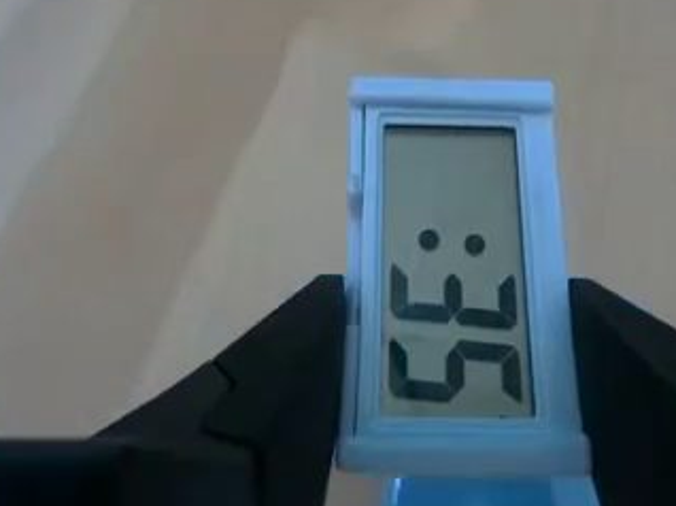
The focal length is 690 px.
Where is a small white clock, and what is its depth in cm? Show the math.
Position in the image: (458, 373)
Edges: (463, 81), (463, 473)
Span in the image = 473 - 81 = 392 px
True span ~ 6.1 cm
Distance from the camera = focal length * true span / span in the image = 690 * 6.1 / 392 = 10.7 cm
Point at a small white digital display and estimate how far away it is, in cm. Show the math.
Position in the image: (453, 275)
Edges: (458, 128), (458, 415)
Span in the image = 415 - 128 = 287 px
True span ~ 4.6 cm
Distance from the camera = focal length * true span / span in the image = 690 * 4.6 / 287 = 11.1 cm
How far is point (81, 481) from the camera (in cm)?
3.5
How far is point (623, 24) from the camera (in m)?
0.202
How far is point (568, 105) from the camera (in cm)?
18.8
